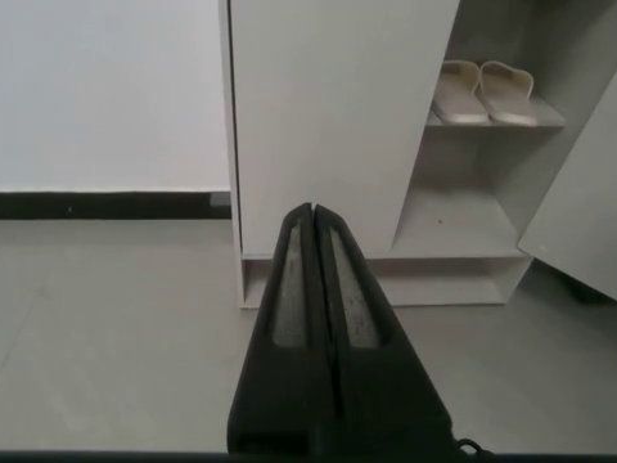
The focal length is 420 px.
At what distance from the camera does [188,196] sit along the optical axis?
3.288 feet

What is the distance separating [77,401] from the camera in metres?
0.70

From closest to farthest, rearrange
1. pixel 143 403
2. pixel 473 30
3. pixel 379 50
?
pixel 379 50
pixel 143 403
pixel 473 30

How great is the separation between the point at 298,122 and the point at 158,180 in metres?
0.52

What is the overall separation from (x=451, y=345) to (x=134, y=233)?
75.0 centimetres

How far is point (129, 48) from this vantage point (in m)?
0.79

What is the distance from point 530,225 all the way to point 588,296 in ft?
1.02

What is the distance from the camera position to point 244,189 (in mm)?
656

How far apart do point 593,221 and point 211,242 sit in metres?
0.75

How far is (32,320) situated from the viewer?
80.3cm

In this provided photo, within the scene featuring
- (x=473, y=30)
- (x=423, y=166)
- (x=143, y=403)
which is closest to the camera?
(x=143, y=403)

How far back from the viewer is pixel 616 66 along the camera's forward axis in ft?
2.03

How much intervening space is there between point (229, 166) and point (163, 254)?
418 millimetres

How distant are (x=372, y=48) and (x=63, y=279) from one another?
77.7cm

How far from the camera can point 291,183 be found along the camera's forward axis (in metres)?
0.66

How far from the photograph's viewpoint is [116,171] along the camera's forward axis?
95.4cm

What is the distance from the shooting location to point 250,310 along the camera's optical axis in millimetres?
862

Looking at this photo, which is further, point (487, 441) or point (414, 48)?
point (487, 441)

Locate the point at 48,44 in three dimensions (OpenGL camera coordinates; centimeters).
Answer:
(-49.6, 35.6, -76.9)

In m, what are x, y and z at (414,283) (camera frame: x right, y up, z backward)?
(0.222, -0.111, -0.912)

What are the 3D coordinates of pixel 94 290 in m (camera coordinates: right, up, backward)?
(-0.458, -0.125, -0.867)

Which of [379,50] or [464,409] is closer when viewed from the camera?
[379,50]
